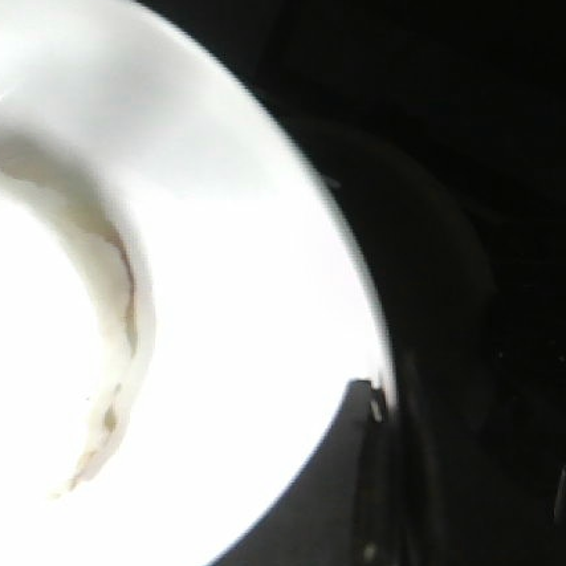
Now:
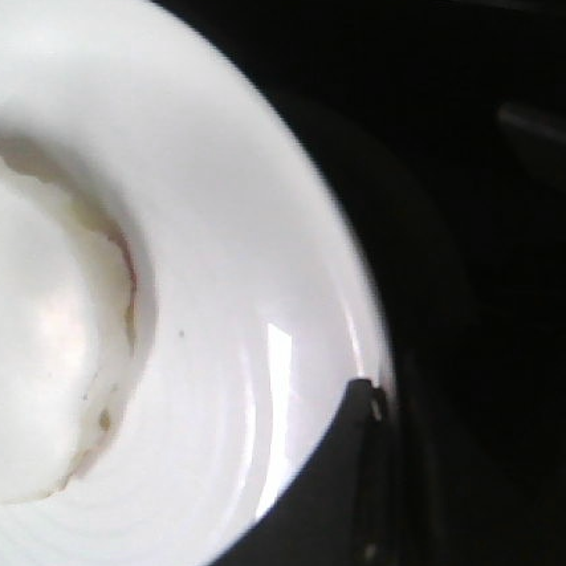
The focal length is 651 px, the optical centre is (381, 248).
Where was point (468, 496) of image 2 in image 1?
on the gripper
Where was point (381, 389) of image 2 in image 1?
on the gripper
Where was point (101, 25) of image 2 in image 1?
out of view
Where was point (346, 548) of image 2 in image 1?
on the gripper
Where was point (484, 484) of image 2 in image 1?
on the gripper
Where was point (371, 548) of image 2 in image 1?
on the gripper
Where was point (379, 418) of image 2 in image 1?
on the gripper
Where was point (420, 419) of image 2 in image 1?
on the gripper
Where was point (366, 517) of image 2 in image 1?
on the gripper
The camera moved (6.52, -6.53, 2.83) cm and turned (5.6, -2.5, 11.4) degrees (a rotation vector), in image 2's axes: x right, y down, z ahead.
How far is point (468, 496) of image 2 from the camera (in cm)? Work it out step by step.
In image 1: it moves with the camera, so can't triangulate
Depth ≈ 7.6 cm
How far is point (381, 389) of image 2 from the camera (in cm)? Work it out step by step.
In image 1: it moves with the camera, so can't triangulate
Depth ≈ 10.8 cm
